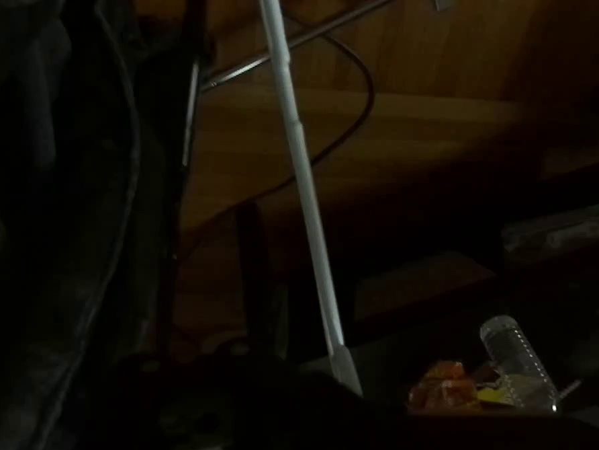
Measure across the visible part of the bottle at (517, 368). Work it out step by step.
Real span ≈ 6.4 cm
Opposite edges: (501, 377), (537, 357)
Span in the image = √((537 − 501)² + (377 − 357)²) = 41 px
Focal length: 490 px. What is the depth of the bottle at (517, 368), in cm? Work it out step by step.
Depth = focal length × real span ÷ span in the image = 490 × 6.4 ÷ 41 = 76.5 cm
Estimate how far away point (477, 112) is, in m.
1.055
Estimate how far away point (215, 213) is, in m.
1.100
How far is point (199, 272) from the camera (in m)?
1.203
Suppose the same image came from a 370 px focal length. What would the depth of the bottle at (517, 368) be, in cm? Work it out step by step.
Depth = focal length × real span ÷ span in the image = 370 × 6.4 ÷ 41 = 57.8 cm
